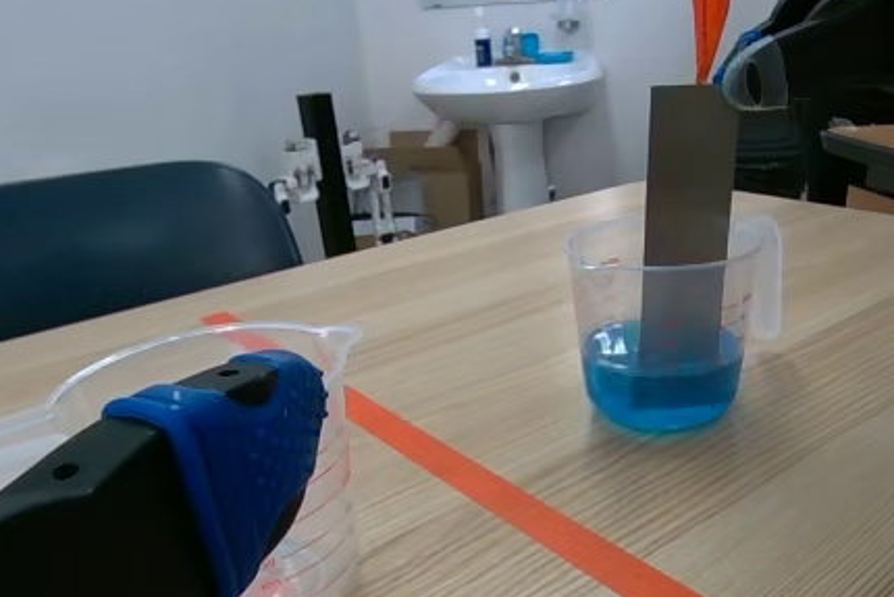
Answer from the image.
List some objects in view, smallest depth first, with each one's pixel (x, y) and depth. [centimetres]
clear empty measuring cup: [662, 348], 36.6 cm
white pedestal sink: [514, 102], 206.8 cm
cardboard box: [450, 177], 218.3 cm

